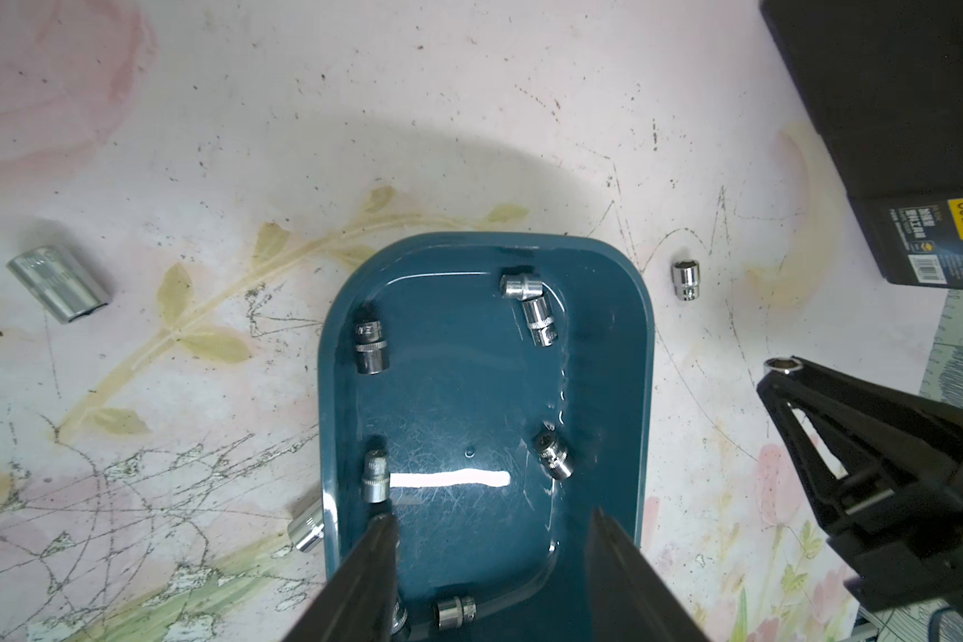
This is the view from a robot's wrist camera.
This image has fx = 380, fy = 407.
Q: What's the distance between the gripper's fingertips and the large socket at (58,284)? Roughly is fine. Tell me briefly.
A: The large socket at (58,284) sits 19cm from the gripper's fingertips.
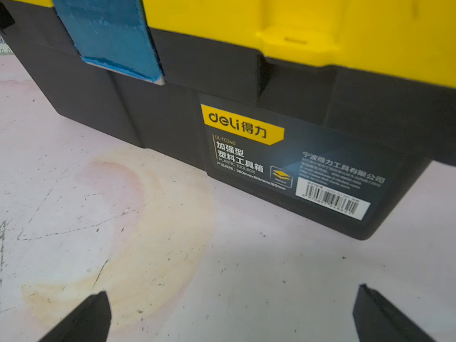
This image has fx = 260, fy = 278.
Q: What's the distance between the gripper's fingertips and the yellow toolbox at (222,89)? Roughly is fine. Tell me briefly.
A: The yellow toolbox at (222,89) sits 9cm from the gripper's fingertips.
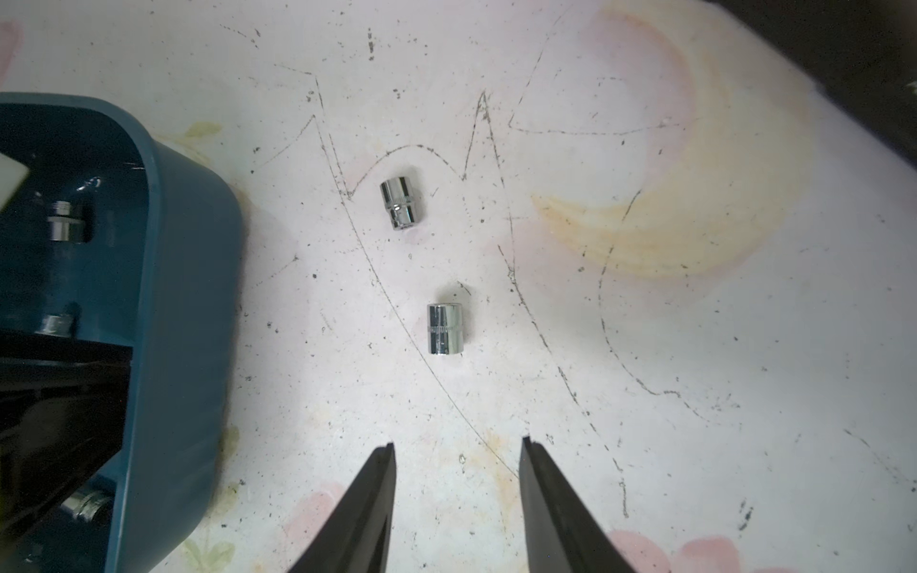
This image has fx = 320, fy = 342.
Q: What's the distance between the gripper's fingertips and the stepped socket at (402,204)? Roughly is fine. Tell me briefly.
A: The stepped socket at (402,204) sits 13cm from the gripper's fingertips.
